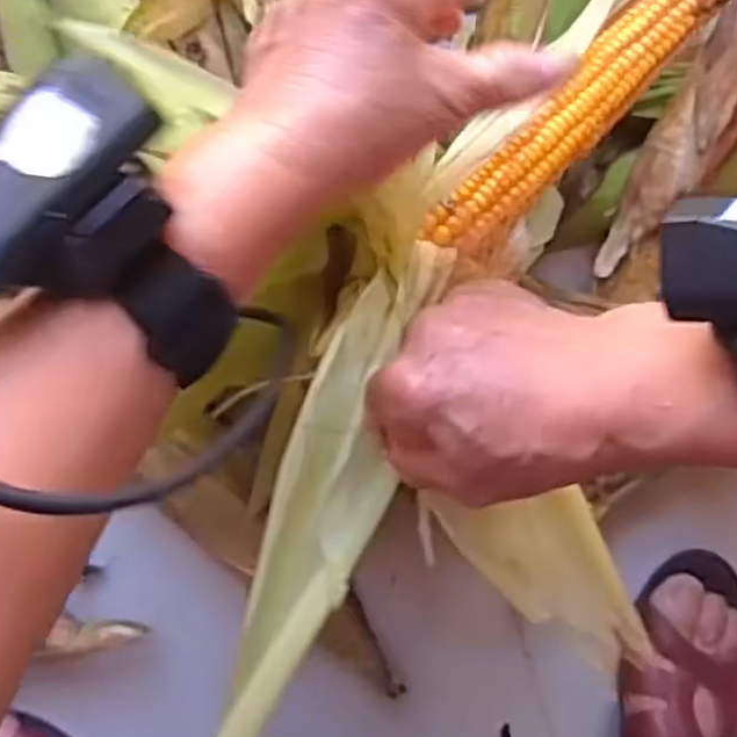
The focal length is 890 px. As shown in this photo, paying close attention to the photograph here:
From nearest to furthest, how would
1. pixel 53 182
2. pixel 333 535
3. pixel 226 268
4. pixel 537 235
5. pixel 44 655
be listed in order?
pixel 53 182
pixel 226 268
pixel 333 535
pixel 537 235
pixel 44 655

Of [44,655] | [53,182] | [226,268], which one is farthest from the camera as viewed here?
[44,655]

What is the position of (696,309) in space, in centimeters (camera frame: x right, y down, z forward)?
(9.4, -1.7, 24.7)

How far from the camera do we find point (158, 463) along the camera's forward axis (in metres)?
0.476

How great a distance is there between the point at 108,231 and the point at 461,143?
21.4cm

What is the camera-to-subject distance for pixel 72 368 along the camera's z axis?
9.48 inches

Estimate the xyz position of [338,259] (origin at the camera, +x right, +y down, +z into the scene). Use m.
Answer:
(-0.013, -0.051, 0.412)

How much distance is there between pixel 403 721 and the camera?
0.545 m

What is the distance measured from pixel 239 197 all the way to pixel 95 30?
5.55 inches

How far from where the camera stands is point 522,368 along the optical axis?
301mm

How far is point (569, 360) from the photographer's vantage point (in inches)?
11.70

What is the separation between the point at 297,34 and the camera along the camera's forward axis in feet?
0.970

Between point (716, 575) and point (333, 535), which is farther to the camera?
point (716, 575)

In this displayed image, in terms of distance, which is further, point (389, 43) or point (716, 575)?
point (716, 575)

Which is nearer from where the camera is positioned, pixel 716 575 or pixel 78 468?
pixel 78 468

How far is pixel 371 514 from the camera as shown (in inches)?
14.32

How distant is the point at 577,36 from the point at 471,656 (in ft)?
1.148

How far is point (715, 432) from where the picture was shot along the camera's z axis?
0.261 m

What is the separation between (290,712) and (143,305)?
1.195ft

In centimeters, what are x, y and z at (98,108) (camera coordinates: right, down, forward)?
(-7.1, -6.9, 23.6)

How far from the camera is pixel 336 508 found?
1.182ft

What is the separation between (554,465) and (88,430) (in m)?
0.143

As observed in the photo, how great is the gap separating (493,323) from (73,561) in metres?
0.152
